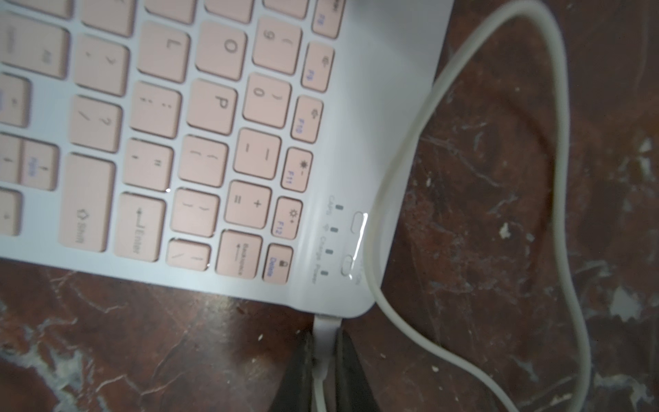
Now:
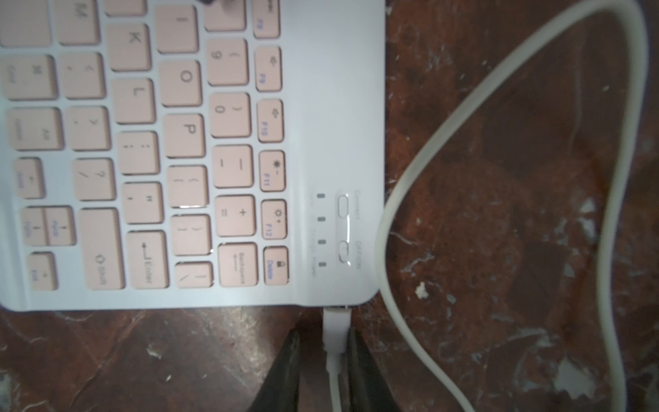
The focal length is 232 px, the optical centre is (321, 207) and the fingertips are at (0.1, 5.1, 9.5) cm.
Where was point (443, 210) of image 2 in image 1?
[527, 152]
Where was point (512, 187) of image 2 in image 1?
[586, 128]
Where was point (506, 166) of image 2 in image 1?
[582, 109]
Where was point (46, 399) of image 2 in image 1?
[125, 373]
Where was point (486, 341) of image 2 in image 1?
[558, 275]
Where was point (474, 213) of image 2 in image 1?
[553, 154]
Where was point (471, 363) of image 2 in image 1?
[544, 297]
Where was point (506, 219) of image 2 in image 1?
[580, 159]
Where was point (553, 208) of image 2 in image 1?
[618, 148]
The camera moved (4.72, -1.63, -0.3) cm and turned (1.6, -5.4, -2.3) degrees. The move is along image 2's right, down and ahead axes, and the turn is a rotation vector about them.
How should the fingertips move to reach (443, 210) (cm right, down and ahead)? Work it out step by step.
Same point in image 1: (527, 152)
Lens distortion: small
With the camera's turn undone = (527, 152) rotated by (-1.6, 5.4, 2.3) degrees = (571, 163)
Disparity in x = 571 − 443 = 128 px
Pixels from centre = 571 − 321 = 250 px
Depth = (focal length × move right − pixels from centre × move ahead) ÷ disparity = (232 × 4.72 − 250 × (-0.3)) ÷ 128 = (1095.04 − (-75)) ÷ 128 = 1170.04 ÷ 128 = 9.1 cm
Right of the camera = (x − centre x) × depth ÷ focal length = (443 − 321) × 9.1 ÷ 232 = 4.8 cm
Down from the camera = (y − centre y) × depth ÷ focal length = (210 − 207) × 9.1 ÷ 232 = 0.1 cm
From the fingertips = (right, down, depth) − fingertips = (4.8, 0.1, 9.1) − (0.1, 5.1, 9.5) = (4.7, -5.0, -0.4) cm
Between the fingers? no
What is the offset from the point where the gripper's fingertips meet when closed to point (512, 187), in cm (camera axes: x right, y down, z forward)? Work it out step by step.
Same point in image 1: (586, 128)
Lens distortion: small
With the camera's turn undone = (586, 128) rotated by (-1.6, 5.4, 2.3) degrees = (643, 138)
Disparity in x = 643 − 512 = 131 px
Pixels from centre = 643 − 321 = 322 px
Depth = (focal length × move right − pixels from centre × move ahead) ÷ disparity = (232 × 4.72 − 322 × (-0.3)) ÷ 131 = (1095.04 − (-96.6)) ÷ 131 = 1191.64 ÷ 131 = 9.1 cm
Right of the camera = (x − centre x) × depth ÷ focal length = (512 − 321) × 9.1 ÷ 232 = 7.5 cm
Down from the camera = (y − centre y) × depth ÷ focal length = (187 − 207) × 9.1 ÷ 232 = -0.8 cm
From the fingertips = (right, down, depth) − fingertips = (7.5, -0.8, 9.1) − (0.1, 5.1, 9.5) = (7.4, -5.9, -0.4) cm
Between the fingers? no
